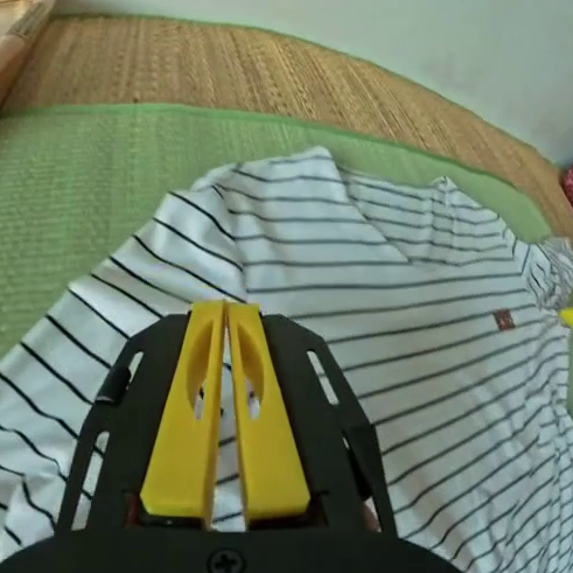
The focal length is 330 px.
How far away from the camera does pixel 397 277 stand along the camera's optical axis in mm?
377

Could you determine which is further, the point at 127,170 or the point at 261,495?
the point at 127,170

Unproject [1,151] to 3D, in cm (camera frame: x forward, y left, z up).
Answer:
(25.8, 30.6, 16.3)

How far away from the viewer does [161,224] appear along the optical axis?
28.3 cm

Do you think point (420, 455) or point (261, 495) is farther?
point (420, 455)

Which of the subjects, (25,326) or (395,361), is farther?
(395,361)

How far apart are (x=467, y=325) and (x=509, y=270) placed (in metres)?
0.206

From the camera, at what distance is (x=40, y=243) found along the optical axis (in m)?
0.240

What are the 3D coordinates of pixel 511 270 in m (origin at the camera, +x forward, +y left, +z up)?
(0.509, -0.394, 0.036)

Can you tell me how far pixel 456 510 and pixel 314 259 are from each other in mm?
312

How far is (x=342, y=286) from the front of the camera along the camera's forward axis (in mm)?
338

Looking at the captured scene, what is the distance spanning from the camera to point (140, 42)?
1.418 feet

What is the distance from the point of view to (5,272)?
0.215 metres

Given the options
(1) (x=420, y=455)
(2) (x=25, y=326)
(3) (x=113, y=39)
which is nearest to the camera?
(2) (x=25, y=326)

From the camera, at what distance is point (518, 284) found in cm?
50.0

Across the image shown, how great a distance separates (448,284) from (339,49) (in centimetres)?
62.0

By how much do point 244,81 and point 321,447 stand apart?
0.537m

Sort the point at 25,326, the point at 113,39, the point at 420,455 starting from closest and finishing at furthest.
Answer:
the point at 25,326 → the point at 420,455 → the point at 113,39

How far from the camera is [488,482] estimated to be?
0.310 metres

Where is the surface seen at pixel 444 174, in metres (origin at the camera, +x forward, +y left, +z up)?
(0.575, -0.300, 0.211)

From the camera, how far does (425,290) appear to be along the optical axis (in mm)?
386

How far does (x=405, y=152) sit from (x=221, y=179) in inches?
14.77

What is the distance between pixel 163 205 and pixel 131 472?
269 mm
